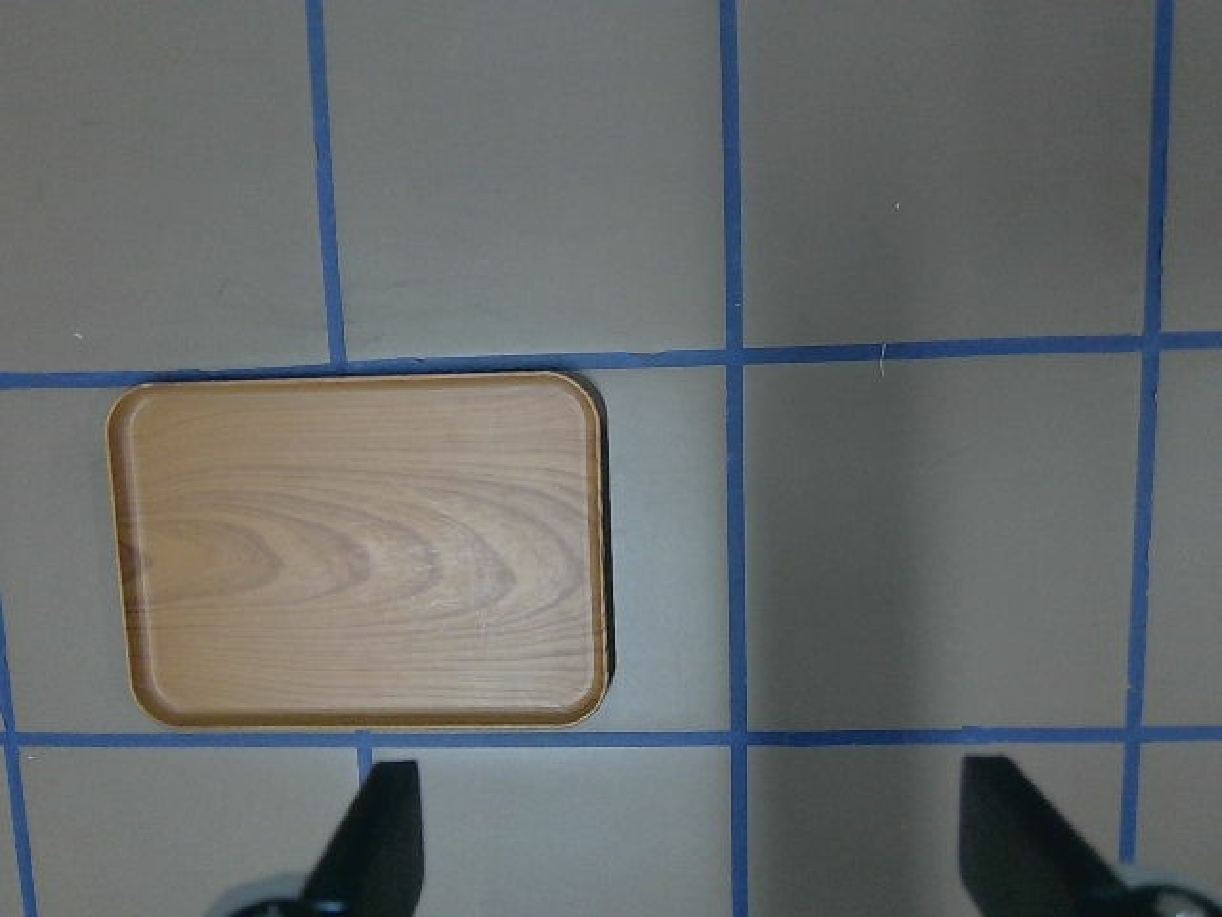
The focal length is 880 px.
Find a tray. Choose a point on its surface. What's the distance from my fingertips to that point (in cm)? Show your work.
Where the fingertips would meet: at (684, 778), depth: about 16.0 cm
Tray: at (354, 553), depth: about 55.5 cm
Ahead = object depth - fingertip depth = 55.5 - 16.0 = 39.5 cm
Right of the fingertips: about -17.8 cm
Down from the fingertips: about 0.2 cm
Straight-line distance = sqrt(ahead^2 + right^2 + down^2) = sqrt(39.5^2 + (-17.8)^2 + 0.2^2) = 43.3 cm
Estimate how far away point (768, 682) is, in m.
0.55
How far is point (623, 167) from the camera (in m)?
0.52
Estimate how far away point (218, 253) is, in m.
0.54
